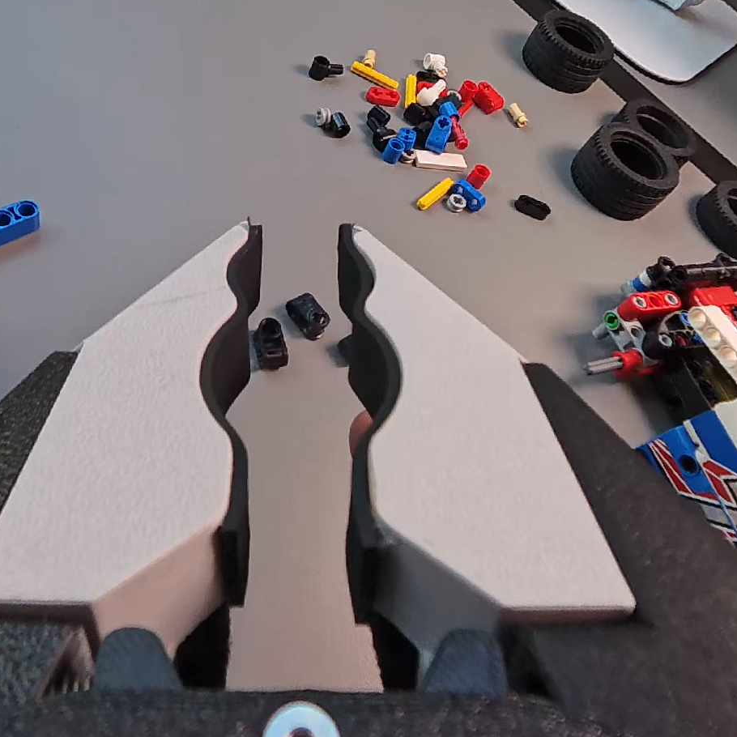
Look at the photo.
Q: distance from camera to the spot at 411,476?
a) 14 cm
b) 5 cm
c) 8 cm
A: c
Q: How much distance separates the camera from the spot at 161,560?
a) 1 cm
b) 2 cm
c) 4 cm
d) 7 cm
A: d
Q: Work out how much farther the spot at 39,72 lies from the camera than the spot at 615,453 does.
a) 14 cm
b) 27 cm
c) 52 cm
A: a
Q: Seen from the camera, which is farther off, the spot at 324,580 or the spot at 238,336?
a) the spot at 238,336
b) the spot at 324,580
A: b
Q: So how far away from us is the spot at 693,535 in this picture?
a) 8 cm
b) 4 cm
c) 11 cm
d) 5 cm
A: a
